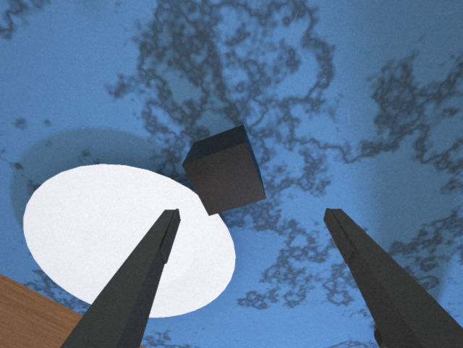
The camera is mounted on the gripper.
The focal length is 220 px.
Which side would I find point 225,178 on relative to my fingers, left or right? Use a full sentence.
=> From the hand's current position, point 225,178 is to the left.
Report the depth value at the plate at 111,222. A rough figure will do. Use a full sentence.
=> The range from the camera to the plate at 111,222 is 0.25 m.
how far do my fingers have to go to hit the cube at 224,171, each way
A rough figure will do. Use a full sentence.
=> Getting the fingertips onto the cube at 224,171 requires moving 0.02 m left, 0.02 m up and 0.03 m forward.
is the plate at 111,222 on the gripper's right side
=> no
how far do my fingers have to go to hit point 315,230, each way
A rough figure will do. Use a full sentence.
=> Reaching point 315,230 means the fingers travel 0.08 m right, 0.09 m down and 0.07 m forward.
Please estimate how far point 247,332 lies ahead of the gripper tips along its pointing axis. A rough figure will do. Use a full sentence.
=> Only counting the approach direction, point 247,332 is forward of the fingertip plane by 0.06 m.
